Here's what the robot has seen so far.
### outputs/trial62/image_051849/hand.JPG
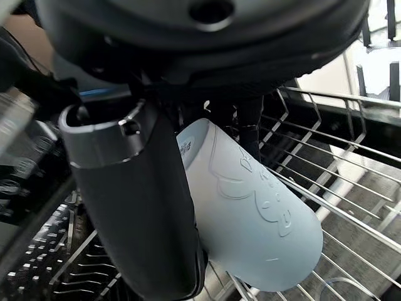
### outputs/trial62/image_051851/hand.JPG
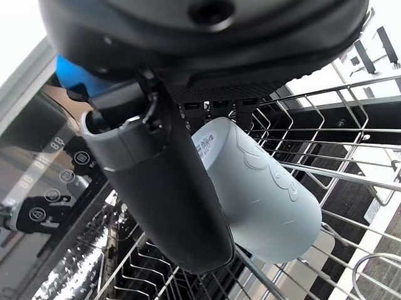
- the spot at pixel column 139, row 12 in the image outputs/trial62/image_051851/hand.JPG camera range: 38 mm
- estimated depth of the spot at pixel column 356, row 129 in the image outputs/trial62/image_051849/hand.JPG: 211 mm
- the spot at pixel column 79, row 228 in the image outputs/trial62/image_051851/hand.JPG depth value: 210 mm
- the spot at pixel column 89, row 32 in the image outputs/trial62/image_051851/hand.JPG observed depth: 41 mm
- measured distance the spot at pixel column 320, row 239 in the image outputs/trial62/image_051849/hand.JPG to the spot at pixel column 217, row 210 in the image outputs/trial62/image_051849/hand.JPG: 73 mm
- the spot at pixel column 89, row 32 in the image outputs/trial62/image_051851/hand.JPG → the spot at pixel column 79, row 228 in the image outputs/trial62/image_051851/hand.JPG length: 228 mm
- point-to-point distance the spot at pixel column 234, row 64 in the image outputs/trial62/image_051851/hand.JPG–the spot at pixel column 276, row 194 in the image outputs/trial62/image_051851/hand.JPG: 84 mm
